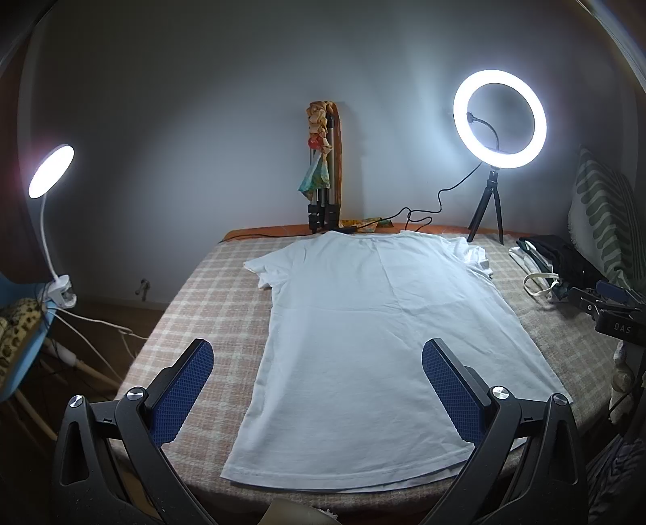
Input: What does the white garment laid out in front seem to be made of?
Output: It seems to be made of soft fabric, perhaps cotton.
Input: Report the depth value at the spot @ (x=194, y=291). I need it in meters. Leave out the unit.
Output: 0.447
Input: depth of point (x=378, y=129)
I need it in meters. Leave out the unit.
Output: 0.558
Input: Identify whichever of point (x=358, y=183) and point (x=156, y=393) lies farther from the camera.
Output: point (x=358, y=183)
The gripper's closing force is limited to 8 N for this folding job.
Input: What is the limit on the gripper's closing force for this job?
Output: 8 N
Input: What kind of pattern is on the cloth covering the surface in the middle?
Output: The cloth has a checked, plaid-like pattern.
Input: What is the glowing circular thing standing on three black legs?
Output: It is a ring light on a small tripod.
